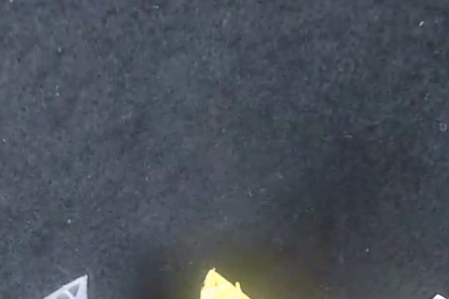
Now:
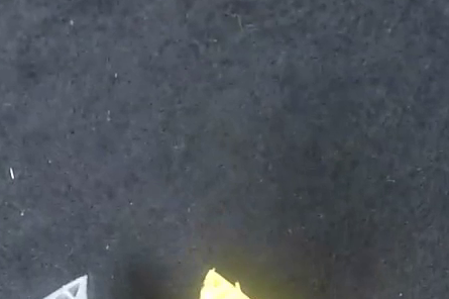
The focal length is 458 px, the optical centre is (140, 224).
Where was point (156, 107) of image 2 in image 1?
[105, 79]
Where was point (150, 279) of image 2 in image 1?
[115, 250]
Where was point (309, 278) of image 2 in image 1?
[273, 239]
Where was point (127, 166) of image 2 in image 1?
[81, 139]
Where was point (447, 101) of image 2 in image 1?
[402, 51]
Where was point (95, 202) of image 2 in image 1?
[53, 178]
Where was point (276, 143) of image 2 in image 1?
[229, 107]
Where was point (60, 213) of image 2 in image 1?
[19, 191]
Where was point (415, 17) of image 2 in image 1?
out of view
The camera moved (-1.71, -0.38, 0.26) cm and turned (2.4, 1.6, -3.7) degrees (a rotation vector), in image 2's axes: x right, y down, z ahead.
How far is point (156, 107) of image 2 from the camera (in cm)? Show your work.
Match in image 1: (105, 79)
Lens distortion: small
With the camera's turn undone = (105, 79) rotated by (-2.4, -1.6, 3.7) degrees = (101, 97)
Disparity in x = 101 − 156 = -55 px
Pixels from centre = 101 − 140 = -39 px
Depth = (focal length × move right − pixels from centre × move ahead) ÷ disparity = (458 × (-1.71) − (-39) × 0.26) ÷ (-55) = (-783.18 − (-10.14)) ÷ (-55) = -773.04 ÷ (-55) = 14.1 cm
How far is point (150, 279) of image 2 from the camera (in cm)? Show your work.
Match in image 1: (115, 250)
Lens distortion: small
With the camera's turn undone = (115, 250) rotated by (-2.4, -1.6, 3.7) degrees = (100, 267)
Disparity in x = 100 − 150 = -50 px
Pixels from centre = 100 − 140 = -40 px
Depth = (focal length × move right − pixels from centre × move ahead) ÷ disparity = (458 × (-1.71) − (-40) × 0.26) ÷ (-50) = (-783.18 − (-10.4)) ÷ (-50) = -772.78 ÷ (-50) = 15.5 cm
